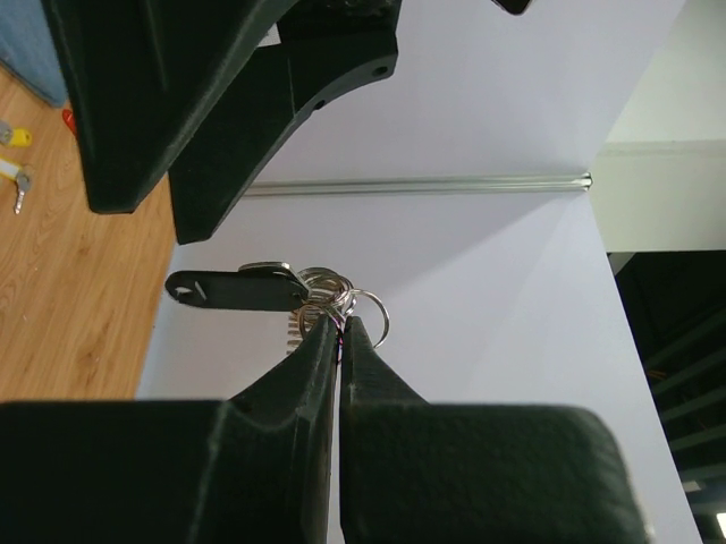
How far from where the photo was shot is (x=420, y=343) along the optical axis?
85.6cm

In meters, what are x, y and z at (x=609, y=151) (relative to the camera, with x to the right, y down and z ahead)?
(0.706, -0.333, 1.235)

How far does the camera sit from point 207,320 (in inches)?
35.23

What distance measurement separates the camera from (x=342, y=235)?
991mm

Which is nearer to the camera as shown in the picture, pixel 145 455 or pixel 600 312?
pixel 145 455

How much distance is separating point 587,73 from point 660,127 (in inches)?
24.75

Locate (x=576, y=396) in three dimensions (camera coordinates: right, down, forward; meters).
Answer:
(0.392, 0.229, 0.792)

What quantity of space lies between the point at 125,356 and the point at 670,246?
1813 millimetres

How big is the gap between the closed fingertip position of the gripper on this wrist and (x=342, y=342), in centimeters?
2.7

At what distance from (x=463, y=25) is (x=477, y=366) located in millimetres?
598

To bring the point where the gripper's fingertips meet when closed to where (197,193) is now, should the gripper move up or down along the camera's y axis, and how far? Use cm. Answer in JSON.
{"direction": "up", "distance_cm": 4.9}

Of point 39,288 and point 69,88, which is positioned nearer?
point 69,88

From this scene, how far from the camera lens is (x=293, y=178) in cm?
103.0

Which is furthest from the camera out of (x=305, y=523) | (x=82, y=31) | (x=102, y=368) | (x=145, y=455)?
(x=102, y=368)

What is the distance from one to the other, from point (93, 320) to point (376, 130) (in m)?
0.623

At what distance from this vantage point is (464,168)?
1006 mm

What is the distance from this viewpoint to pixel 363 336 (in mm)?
123

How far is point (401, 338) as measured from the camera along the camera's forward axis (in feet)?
2.829

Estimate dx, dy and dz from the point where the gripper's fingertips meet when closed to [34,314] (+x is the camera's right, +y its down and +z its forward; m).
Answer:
(-0.411, 0.039, 0.412)

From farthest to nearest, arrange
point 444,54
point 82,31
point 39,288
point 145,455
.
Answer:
1. point 444,54
2. point 39,288
3. point 82,31
4. point 145,455

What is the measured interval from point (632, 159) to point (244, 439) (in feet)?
4.922

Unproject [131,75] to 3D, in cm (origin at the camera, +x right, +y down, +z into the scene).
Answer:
(-6.0, -5.1, 11.4)

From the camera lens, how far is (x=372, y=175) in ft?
3.352

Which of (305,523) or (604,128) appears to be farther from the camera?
(604,128)

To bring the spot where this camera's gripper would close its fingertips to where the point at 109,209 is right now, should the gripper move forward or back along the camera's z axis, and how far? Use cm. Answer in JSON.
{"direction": "back", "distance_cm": 3.3}

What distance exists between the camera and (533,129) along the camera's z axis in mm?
911

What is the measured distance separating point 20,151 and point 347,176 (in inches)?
24.63
